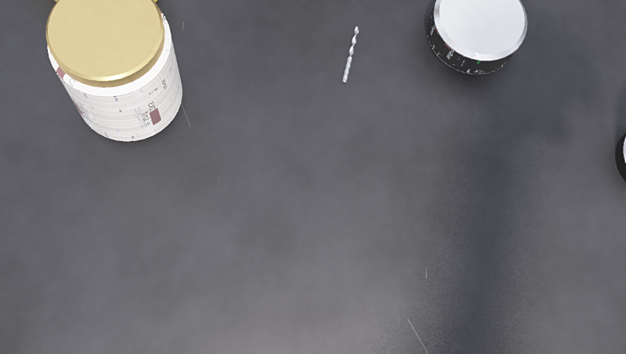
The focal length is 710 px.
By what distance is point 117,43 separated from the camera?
501 mm

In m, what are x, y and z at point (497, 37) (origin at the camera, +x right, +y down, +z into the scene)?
(0.162, -0.123, 0.622)

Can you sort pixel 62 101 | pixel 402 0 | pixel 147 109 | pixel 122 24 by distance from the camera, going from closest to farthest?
pixel 122 24
pixel 147 109
pixel 62 101
pixel 402 0

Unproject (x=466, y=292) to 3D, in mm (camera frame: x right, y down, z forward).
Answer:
(126, 95, 585)

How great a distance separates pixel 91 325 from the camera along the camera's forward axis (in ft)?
1.812

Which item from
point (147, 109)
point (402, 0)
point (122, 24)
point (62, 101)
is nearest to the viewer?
point (122, 24)

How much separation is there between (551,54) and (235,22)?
29.5 cm

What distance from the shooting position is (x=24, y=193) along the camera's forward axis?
0.580m

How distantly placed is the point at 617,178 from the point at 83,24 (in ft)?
1.521

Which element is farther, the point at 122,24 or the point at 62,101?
the point at 62,101

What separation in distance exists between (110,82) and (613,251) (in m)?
0.434

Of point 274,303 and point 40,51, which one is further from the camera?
point 40,51

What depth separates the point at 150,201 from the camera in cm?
58.7

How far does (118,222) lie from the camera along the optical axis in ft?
1.900

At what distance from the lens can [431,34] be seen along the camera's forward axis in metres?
0.640

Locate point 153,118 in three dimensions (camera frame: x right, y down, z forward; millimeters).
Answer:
(-129, -47, 570)

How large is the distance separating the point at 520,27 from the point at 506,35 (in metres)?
0.016

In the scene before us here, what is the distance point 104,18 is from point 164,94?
0.076m

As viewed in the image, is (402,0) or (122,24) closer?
(122,24)

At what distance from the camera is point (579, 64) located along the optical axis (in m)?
0.661

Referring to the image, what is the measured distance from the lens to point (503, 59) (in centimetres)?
62.5

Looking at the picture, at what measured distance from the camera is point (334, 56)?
0.642 meters

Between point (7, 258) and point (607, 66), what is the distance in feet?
1.817
